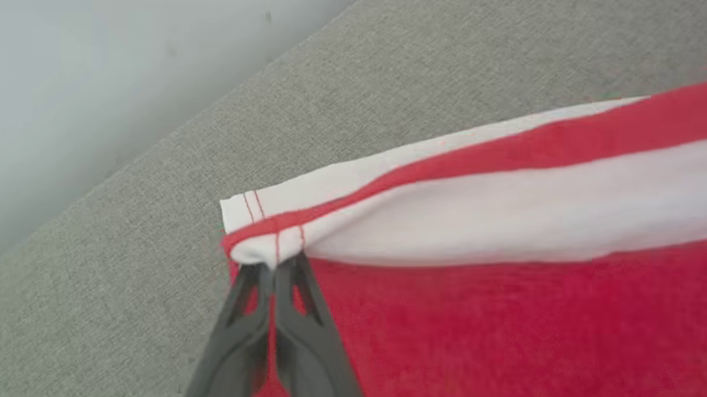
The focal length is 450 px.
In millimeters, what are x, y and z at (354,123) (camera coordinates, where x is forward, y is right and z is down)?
(207, 0, -34)

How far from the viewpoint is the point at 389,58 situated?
0.742ft

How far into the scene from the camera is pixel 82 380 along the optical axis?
15.4 centimetres

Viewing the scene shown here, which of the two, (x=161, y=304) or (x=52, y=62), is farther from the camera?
(x=52, y=62)

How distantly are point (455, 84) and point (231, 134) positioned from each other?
0.106 m

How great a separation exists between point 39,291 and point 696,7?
1.066 feet

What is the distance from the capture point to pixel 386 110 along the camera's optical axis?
209 millimetres

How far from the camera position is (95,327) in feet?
0.545

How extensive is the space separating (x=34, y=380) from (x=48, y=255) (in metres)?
0.059

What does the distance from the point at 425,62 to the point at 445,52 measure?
0.036ft

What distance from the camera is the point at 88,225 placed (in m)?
0.194

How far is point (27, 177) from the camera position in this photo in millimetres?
283

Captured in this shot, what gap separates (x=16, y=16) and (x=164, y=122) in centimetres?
13.2

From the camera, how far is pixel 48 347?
0.163 metres

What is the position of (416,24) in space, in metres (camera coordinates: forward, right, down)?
(0.236, 0.030, -0.088)

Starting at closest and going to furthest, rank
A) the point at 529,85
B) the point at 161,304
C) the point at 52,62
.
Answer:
1. the point at 161,304
2. the point at 529,85
3. the point at 52,62

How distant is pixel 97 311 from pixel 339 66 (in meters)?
0.160

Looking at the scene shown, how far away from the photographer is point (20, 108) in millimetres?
249

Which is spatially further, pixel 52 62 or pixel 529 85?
pixel 52 62

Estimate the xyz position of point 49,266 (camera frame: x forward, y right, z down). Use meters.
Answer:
(0.185, -0.141, 0.031)

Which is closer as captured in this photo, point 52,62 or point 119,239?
point 119,239

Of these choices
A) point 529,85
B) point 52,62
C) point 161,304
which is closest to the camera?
point 161,304

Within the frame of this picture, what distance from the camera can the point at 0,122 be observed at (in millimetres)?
245
